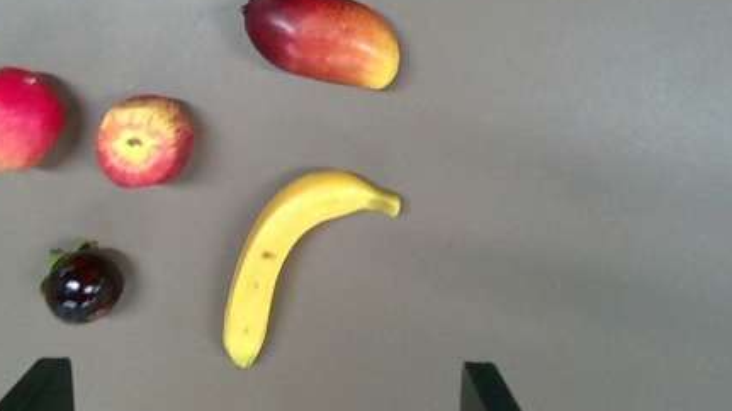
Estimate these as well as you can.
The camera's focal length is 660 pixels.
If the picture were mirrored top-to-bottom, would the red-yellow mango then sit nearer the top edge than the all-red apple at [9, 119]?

no

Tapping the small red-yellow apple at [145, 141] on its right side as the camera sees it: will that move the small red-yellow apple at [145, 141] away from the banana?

yes

